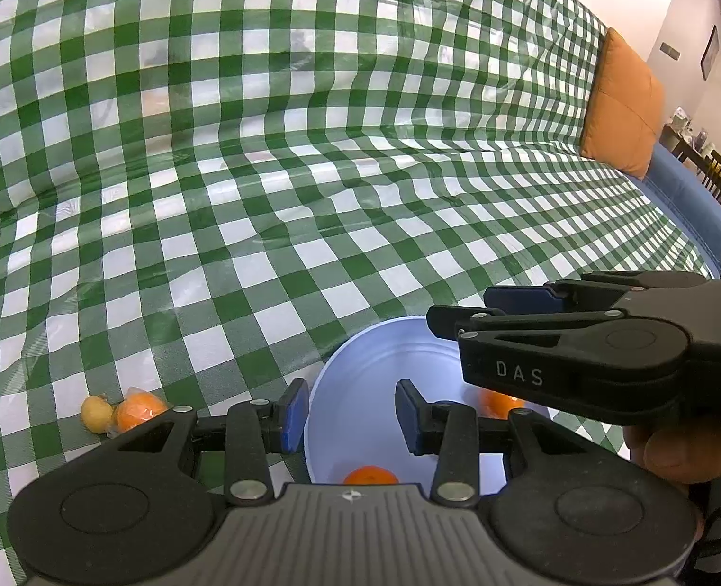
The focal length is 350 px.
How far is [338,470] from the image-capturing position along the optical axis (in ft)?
0.69

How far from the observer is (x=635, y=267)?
0.51m

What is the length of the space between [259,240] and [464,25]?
19.03 inches

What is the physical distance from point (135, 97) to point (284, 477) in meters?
0.40

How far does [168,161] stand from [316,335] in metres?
0.29

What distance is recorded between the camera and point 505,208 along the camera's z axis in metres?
0.47

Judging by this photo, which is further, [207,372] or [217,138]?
[217,138]

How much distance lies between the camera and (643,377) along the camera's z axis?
0.07 meters

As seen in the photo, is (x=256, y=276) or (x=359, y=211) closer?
(x=256, y=276)

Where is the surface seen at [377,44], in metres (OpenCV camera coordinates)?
(0.025, -0.343, 0.399)

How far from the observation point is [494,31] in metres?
0.47

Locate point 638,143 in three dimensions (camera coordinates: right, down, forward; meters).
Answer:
(0.924, -0.501, 0.818)

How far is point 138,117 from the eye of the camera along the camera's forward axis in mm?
301

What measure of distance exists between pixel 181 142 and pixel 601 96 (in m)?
1.04

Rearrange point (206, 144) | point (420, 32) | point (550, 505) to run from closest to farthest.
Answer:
1. point (550, 505)
2. point (206, 144)
3. point (420, 32)

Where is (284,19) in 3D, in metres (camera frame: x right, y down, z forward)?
(-0.089, -0.329, 0.321)

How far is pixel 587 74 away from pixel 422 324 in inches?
37.11

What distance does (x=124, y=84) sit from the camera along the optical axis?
0.27 meters

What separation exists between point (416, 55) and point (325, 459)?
1.722 feet

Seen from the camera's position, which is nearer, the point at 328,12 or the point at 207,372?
the point at 207,372

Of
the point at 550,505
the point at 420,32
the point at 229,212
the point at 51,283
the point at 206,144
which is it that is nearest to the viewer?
the point at 550,505

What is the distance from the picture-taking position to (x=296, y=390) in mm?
122

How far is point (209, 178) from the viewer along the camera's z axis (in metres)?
0.36
